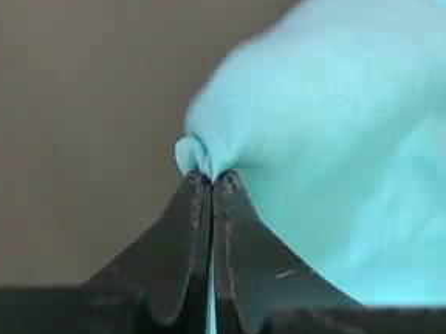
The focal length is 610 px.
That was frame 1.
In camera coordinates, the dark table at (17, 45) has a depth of 0.432 meters.
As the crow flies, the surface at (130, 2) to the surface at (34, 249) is 0.186 meters.
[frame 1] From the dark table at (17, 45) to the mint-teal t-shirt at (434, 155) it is 0.296 meters.
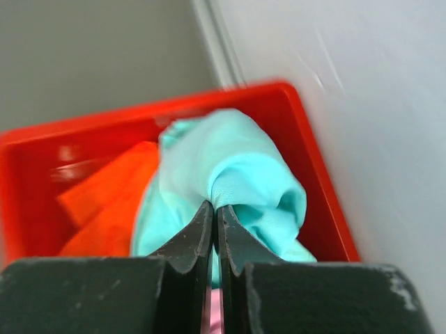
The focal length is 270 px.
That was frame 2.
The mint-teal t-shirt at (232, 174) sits 0.151 meters from the camera.
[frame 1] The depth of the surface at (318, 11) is 0.374 meters.
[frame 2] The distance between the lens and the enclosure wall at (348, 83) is 0.247 meters.
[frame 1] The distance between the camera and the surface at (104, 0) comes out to 0.429 meters.
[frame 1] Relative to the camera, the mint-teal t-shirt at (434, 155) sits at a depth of 0.366 meters.
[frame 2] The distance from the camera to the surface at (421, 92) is 0.190 meters.
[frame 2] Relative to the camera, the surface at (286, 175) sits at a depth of 0.163 meters.
